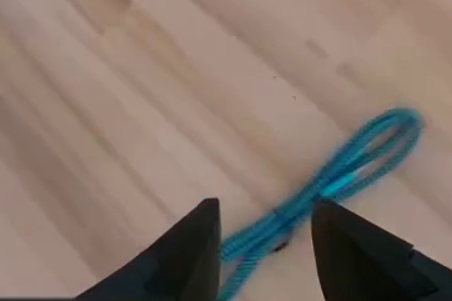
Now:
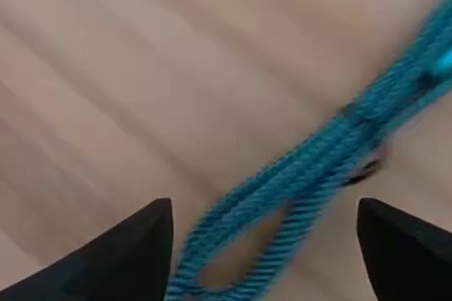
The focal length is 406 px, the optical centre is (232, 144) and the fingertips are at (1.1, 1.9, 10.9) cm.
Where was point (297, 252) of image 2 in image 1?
[242, 288]
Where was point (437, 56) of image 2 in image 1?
[324, 187]
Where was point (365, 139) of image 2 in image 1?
[281, 227]
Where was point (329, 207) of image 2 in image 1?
[261, 263]
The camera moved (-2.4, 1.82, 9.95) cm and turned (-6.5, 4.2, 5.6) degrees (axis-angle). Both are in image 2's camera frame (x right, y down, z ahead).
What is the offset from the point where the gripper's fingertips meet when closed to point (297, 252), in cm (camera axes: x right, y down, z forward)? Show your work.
Same point in image 1: (242, 288)
Lens distortion: small
With the camera's turn undone = (242, 288) rotated by (6.5, -4.2, -5.6) degrees = (224, 238)
Parallax in x = 224 - 297 = -73 px
Pixels from centre = 224 - 232 = -8 px
Depth = (focal length * move right - pixels from centre * move ahead) / parallax = (406 * (-2.4) - (-8) * 9.95) / (-73) = (-974.4 - (-79.6)) / (-73) = -894.8 / (-73) = 12.3 cm
Right of the camera = (x - centre x) * depth / focal length = (297 - 232) * 12.3 / 406 = 2.0 cm
Down from the camera = (y - centre y) * depth / focal length = (252 - 144) * 12.3 / 406 = 3.3 cm
Offset = (right, down, depth) - fingertips = (2.0, 3.3, 12.3) - (1.1, 1.9, 10.9) = (0.9, 1.4, 1.4) cm
Between the fingers? maybe
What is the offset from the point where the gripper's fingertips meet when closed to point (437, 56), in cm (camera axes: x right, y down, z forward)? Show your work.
Same point in image 1: (324, 187)
Lens distortion: small
With the camera's turn undone = (324, 187) rotated by (6.5, -4.2, -5.6) degrees = (294, 133)
Parallax in x = 294 - 437 = -143 px
Pixels from centre = 294 - 232 = 62 px
Depth = (focal length * move right - pixels from centre * move ahead) / parallax = (406 * (-2.4) - 62 * 9.95) / (-143) = (-974.4 - 616.9) / (-143) = -1591.3 / (-143) = 11.1 cm
Right of the camera = (x - centre x) * depth / focal length = (437 - 232) * 11.1 / 406 = 5.6 cm
Down from the camera = (y - centre y) * depth / focal length = (56 - 144) * 11.1 / 406 = -2.4 cm
Offset = (right, down, depth) - fingertips = (5.6, -2.4, 11.1) - (1.1, 1.9, 10.9) = (4.5, -4.3, 0.2) cm
Between the fingers? no
